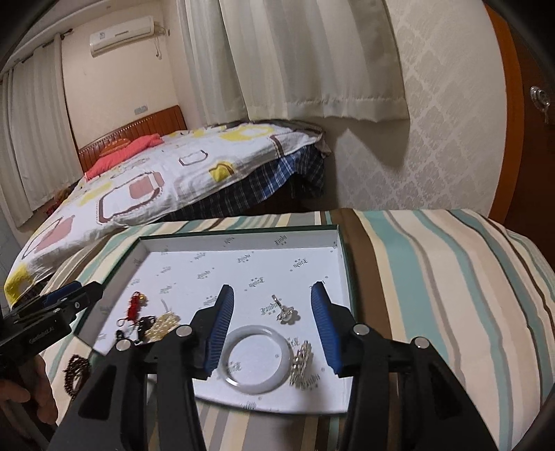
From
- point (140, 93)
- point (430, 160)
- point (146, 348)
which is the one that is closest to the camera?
point (146, 348)

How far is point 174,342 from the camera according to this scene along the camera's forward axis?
0.223 feet

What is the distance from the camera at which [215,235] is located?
0.29 metres

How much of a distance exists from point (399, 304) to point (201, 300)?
225 millimetres

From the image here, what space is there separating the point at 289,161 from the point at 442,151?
1.750 ft

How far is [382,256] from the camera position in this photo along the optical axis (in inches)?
9.35

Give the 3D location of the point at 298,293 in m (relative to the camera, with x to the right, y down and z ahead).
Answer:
(0.030, 0.061, 0.226)

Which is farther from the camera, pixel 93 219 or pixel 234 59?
pixel 234 59

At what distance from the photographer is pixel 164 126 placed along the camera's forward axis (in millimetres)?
2080

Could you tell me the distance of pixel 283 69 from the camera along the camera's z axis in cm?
61.8

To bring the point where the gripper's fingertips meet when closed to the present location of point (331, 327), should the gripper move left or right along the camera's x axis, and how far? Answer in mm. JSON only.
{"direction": "right", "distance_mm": 22}

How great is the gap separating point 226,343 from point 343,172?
0.84 metres

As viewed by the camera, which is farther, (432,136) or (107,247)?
(432,136)

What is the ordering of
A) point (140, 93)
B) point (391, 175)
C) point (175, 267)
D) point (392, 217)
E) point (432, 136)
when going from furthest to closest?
point (140, 93)
point (391, 175)
point (432, 136)
point (392, 217)
point (175, 267)

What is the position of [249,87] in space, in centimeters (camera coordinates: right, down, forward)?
(-11.1, -78.3, 90.1)

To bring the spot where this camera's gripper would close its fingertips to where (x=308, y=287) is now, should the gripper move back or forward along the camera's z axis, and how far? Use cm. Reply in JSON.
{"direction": "forward", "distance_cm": 10.1}

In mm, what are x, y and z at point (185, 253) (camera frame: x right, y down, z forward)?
(-135, 25, 317)

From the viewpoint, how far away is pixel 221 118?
115.0 cm

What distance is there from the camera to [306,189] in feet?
3.25

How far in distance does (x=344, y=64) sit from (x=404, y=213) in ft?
1.69

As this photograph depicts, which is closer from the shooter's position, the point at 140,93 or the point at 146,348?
the point at 146,348

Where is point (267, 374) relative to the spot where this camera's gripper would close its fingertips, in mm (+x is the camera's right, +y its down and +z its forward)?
(-4, 83, 30)

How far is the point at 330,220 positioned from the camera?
34.2 cm

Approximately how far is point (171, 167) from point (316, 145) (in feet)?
1.92

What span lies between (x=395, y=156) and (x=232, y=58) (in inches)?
40.13

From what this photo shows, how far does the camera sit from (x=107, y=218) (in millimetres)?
514

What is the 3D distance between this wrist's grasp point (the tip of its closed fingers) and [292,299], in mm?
100
